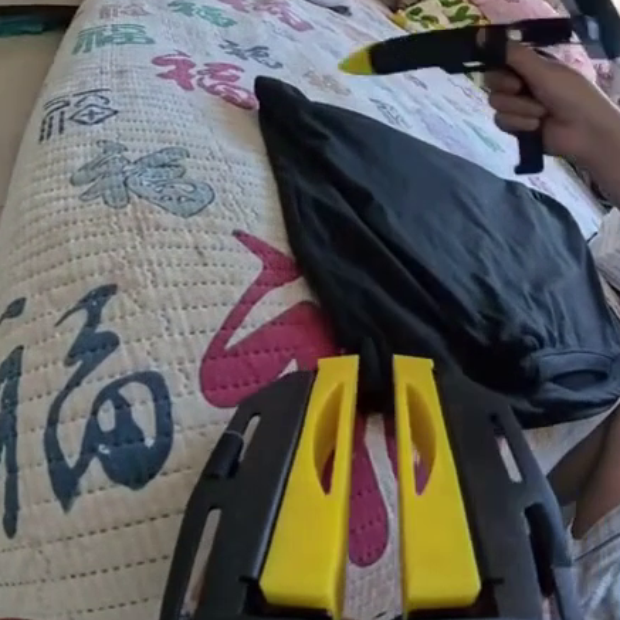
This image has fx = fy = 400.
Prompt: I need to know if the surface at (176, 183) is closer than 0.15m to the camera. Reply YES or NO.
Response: NO

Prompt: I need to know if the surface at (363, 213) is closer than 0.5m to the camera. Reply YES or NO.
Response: YES

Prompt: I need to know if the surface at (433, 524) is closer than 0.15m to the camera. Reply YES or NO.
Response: YES

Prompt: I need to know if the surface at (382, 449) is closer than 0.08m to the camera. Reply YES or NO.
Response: NO

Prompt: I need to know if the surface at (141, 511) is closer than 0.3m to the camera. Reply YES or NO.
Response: YES

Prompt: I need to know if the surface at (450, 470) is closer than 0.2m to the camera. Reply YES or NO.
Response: YES

